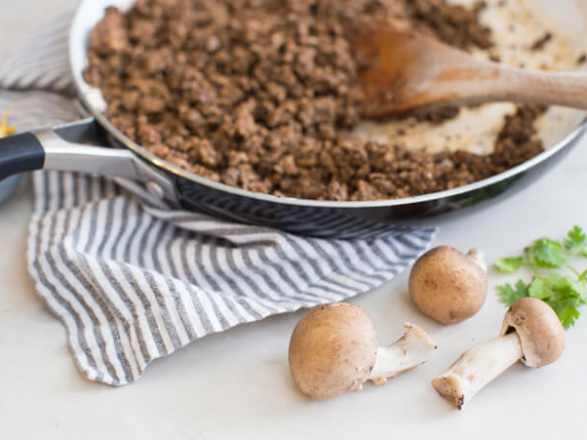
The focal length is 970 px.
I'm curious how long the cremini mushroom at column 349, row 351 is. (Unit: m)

Approx. 0.065 meters

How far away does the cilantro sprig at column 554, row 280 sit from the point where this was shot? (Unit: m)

Approx. 0.478 meters

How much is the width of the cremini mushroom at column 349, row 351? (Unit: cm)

Approx. 3.8 centimeters

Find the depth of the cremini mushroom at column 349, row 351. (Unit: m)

Approx. 0.427 meters

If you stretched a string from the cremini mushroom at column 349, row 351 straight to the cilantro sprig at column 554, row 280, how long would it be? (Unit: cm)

Approx. 12.0 centimeters

